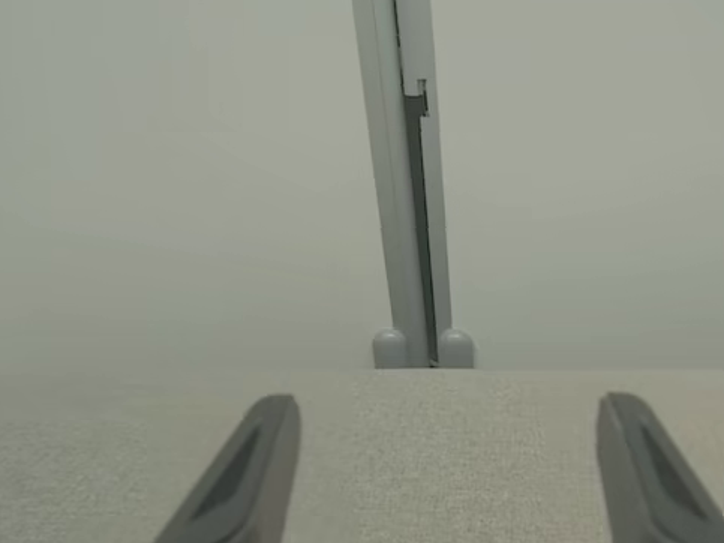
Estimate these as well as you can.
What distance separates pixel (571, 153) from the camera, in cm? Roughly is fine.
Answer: 71 cm, roughly.
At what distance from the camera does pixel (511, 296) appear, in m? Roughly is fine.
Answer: 0.78 m from the camera.
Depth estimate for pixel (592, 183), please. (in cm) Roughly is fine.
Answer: I'd estimate 71 cm.
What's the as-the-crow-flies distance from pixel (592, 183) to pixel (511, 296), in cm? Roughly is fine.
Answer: Best guess: 15 cm.
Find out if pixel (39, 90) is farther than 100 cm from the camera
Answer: no
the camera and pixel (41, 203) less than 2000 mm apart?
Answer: yes
